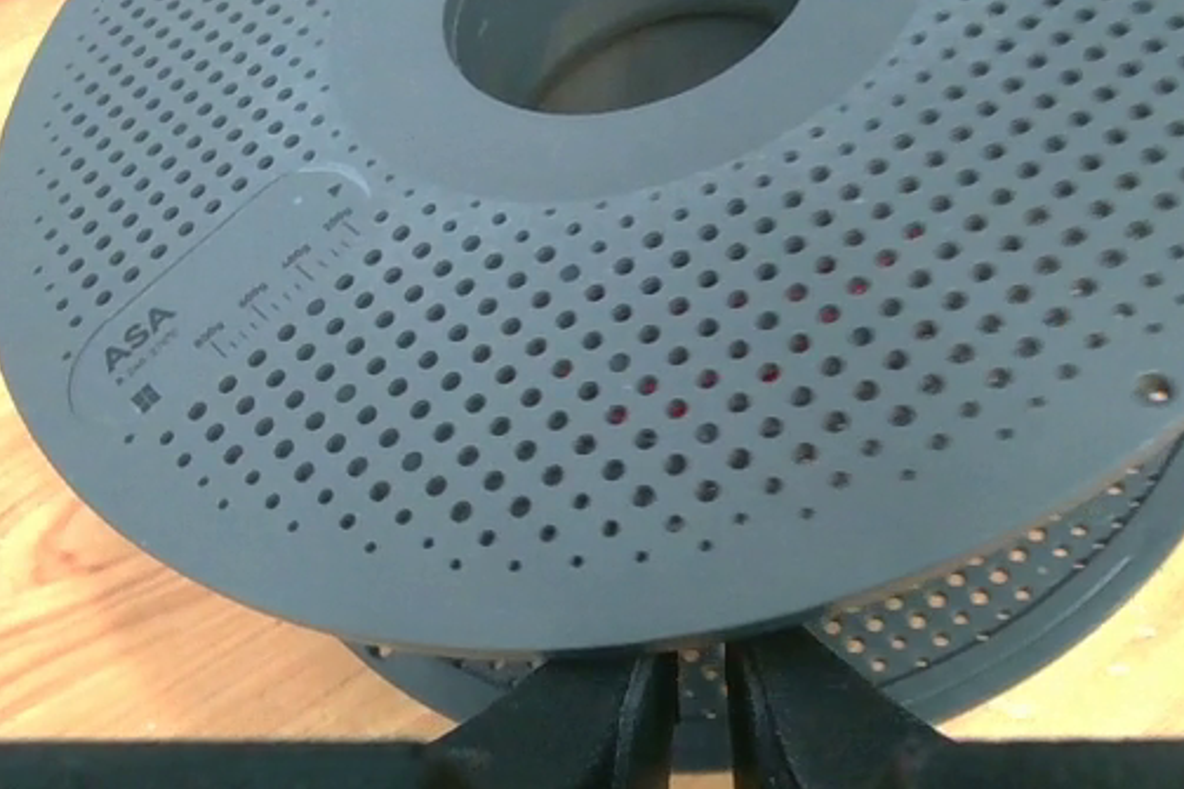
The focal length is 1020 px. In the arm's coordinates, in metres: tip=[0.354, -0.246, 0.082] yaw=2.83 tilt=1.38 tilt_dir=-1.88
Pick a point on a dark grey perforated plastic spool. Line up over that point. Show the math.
Dark grey perforated plastic spool: at (509, 378)
Going straight down, the gripper lands at: (700, 572)
Gap right in the image ≈ -0.021 m
Gap up in the image ≈ 0.006 m
Image right, in the arm's axes = (cos(yaw), sin(yaw)) = (cos(2.83), sin(2.83)) = (-0.952, 0.307)
Image up, in the arm's axes = (-sin(yaw), cos(yaw)) = (-0.307, -0.952)
Move = gap right * image right + gap up * image up = -0.021 * (-0.952, 0.307) + 0.006 * (-0.307, -0.952) = (0.018, -0.012) m
Goal = tip + move = (0.354, -0.246) + (0.018, -0.012) = (0.372, -0.258) m
Distance to move = sqrt(0.018^2 + (-0.012)^2) = 0.022 m
Already lined up (within 0.02 m)? 0.022 >= 0.02, so no
